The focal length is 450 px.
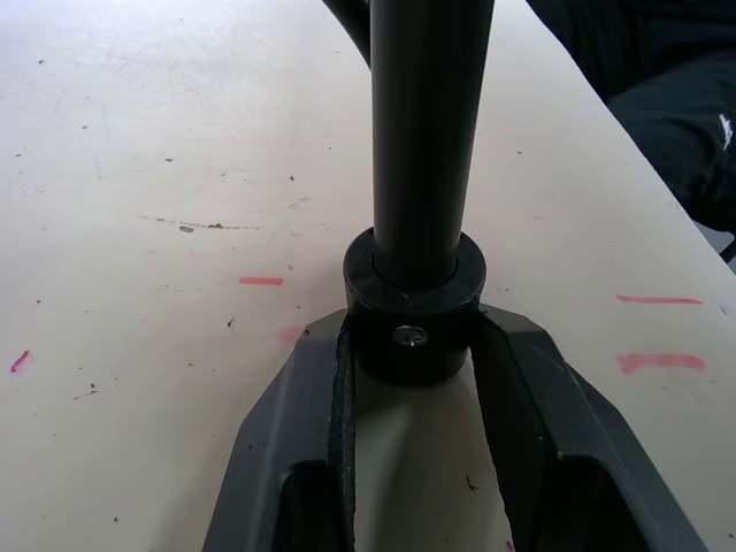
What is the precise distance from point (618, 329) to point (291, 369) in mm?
88

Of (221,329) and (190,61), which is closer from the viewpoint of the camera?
(221,329)

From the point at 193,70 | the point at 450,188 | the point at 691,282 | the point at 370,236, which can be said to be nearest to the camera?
the point at 450,188

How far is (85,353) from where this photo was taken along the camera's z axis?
101 mm

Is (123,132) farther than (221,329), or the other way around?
(123,132)

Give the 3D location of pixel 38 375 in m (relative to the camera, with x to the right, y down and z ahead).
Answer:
(-0.072, 0.022, 0.097)

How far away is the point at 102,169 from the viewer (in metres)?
0.15

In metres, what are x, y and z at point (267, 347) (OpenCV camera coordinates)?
(-0.023, 0.017, 0.103)

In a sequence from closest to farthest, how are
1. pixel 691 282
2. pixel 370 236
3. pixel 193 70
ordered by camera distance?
pixel 370 236
pixel 691 282
pixel 193 70

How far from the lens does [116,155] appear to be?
0.15 m

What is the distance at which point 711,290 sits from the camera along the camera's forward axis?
128 millimetres

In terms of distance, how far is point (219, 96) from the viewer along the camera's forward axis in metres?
0.18

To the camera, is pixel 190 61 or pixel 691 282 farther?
pixel 190 61

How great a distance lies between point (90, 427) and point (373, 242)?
68 mm

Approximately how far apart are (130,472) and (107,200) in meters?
0.09

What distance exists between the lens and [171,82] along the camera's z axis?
18.8 centimetres

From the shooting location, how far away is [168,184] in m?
0.14

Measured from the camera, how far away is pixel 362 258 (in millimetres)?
91

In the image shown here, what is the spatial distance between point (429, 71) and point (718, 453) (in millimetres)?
98

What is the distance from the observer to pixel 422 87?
2.41 inches

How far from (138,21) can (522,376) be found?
10.19 inches

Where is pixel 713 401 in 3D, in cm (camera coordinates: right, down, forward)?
(7.9, 2.9, 10.3)

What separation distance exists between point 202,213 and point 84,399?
2.41 inches
